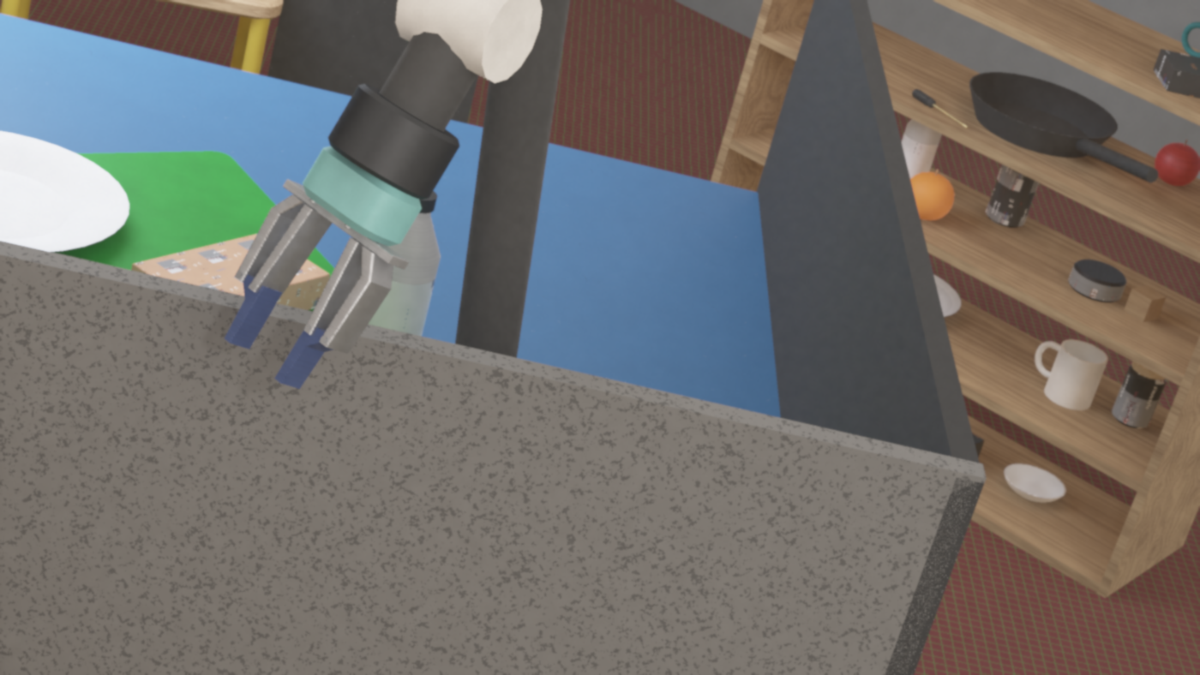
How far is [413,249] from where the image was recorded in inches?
86.88

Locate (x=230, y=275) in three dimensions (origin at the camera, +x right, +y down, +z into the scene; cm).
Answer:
(-34.7, -5.8, 231.9)

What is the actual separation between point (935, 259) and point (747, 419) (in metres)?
3.192

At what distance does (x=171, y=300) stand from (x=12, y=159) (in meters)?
0.913

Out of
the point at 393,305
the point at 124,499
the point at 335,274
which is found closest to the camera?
the point at 335,274

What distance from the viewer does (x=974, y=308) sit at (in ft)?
13.579

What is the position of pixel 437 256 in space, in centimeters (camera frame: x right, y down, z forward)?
(-14.6, -7.3, 222.7)

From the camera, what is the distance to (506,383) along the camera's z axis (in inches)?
65.37

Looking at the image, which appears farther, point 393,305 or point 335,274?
point 393,305

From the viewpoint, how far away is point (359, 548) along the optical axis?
5.647 ft

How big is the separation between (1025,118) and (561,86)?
4.835ft

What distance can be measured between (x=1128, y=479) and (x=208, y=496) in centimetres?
229.0

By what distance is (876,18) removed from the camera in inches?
216.21

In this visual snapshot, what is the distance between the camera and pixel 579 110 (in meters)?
5.050

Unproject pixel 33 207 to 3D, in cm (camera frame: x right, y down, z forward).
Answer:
(-55.3, -12.7, 241.3)

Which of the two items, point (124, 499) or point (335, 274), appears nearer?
point (335, 274)

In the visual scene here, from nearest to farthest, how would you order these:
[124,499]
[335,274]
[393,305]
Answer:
[335,274], [124,499], [393,305]

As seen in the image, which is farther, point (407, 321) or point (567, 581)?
point (407, 321)

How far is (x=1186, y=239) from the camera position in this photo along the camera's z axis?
3605 millimetres

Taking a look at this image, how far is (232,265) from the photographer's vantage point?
2.339 m

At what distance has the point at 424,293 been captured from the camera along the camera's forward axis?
7.321 ft

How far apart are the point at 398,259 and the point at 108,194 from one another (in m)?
0.992

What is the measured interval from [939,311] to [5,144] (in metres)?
1.051
